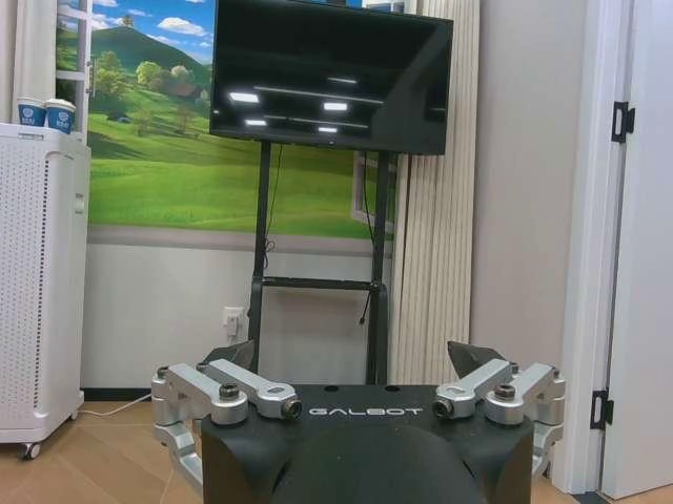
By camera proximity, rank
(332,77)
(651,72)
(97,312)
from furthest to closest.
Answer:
(97,312), (332,77), (651,72)

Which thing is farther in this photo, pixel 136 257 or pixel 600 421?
pixel 136 257

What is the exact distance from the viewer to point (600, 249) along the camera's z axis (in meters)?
1.285

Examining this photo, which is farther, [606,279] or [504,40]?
[504,40]

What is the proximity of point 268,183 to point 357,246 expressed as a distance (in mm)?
510

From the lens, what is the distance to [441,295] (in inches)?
73.66

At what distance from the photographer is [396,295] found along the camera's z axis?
184.4cm

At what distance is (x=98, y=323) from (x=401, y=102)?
5.260ft

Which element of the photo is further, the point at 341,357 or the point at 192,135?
the point at 341,357

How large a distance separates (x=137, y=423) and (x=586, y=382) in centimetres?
162.5

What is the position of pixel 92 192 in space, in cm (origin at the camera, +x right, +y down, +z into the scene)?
(-102.2, -26.9, 173.4)

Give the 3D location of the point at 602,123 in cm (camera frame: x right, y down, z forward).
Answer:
(84.3, -41.5, 127.2)

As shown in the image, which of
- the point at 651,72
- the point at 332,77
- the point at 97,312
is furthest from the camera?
the point at 97,312

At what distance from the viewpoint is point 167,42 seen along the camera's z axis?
5.803 feet

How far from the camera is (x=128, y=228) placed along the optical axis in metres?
1.776

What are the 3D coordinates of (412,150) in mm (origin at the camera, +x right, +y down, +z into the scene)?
(335, -438, 1706)

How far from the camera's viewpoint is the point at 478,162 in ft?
6.249

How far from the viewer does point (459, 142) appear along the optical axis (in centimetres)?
185.9

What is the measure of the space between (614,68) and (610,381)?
0.988 metres

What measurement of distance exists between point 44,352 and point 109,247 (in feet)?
1.890

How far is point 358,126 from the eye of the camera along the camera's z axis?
166.9 cm

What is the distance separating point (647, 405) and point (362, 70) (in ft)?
5.103

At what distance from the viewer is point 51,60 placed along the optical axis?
5.323ft
